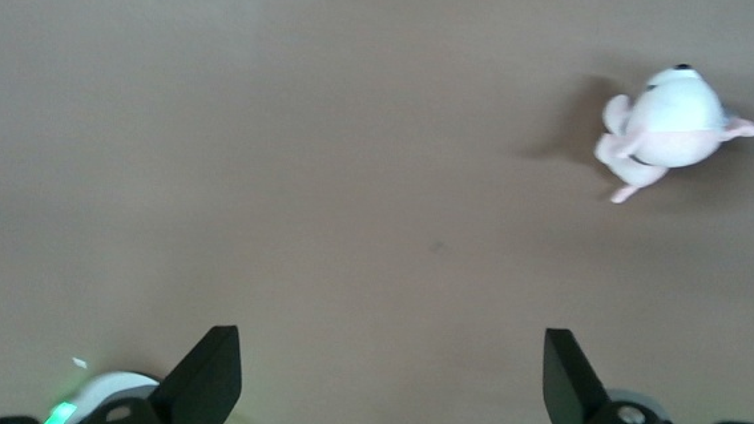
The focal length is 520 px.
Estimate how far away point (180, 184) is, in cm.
68.5
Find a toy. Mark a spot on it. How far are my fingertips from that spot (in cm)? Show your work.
Where the fingertips would meet: at (392, 358), depth ≈ 16.4 cm
Toy: at (676, 124), depth ≈ 55.0 cm
Ahead = object depth - fingertip depth = 55.0 - 16.4 = 38.6 cm
Right of the fingertips ≈ 28.0 cm
Down from the fingertips ≈ -10.5 cm
Total distance = sqrt(ahead^2 + right^2 + down^2) = sqrt(38.6^2 + 28.0^2 + (-10.5)^2) = 48.8 cm
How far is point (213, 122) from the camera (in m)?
0.677
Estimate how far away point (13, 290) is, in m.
0.693
